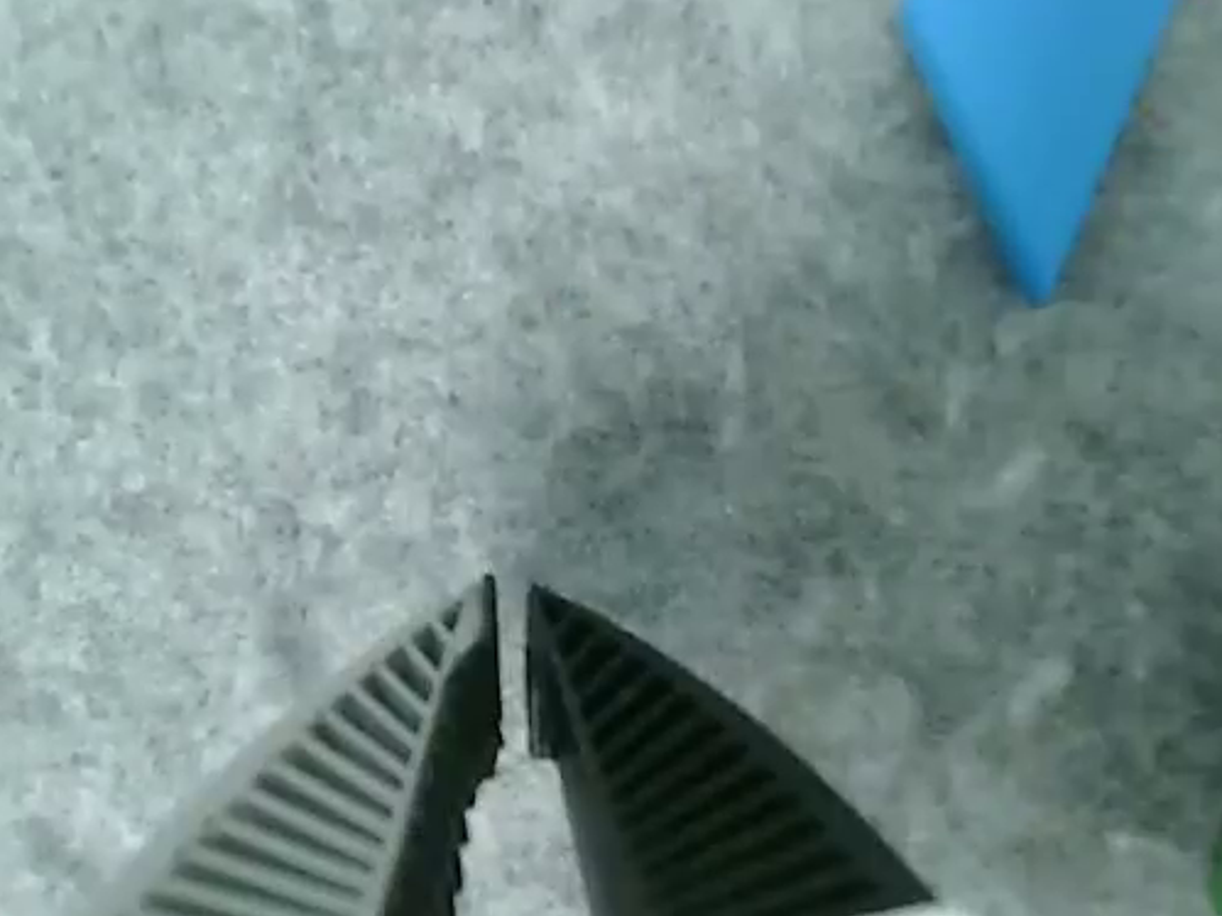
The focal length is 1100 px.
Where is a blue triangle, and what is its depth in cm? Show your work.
Position in the image: (1029, 42)
Edges: (904, 8), (1130, 103)
Size in pixels = √((1130 − 904)² + (103 − 8)²) = 245 px
Physical size ≈ 2.4 cm
Distance = focal length × physical size / size in pixels = 1100 × 2.4 / 245 = 10.8 cm
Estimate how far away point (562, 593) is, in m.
0.13
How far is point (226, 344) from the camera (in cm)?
13.2
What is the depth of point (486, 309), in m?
0.13
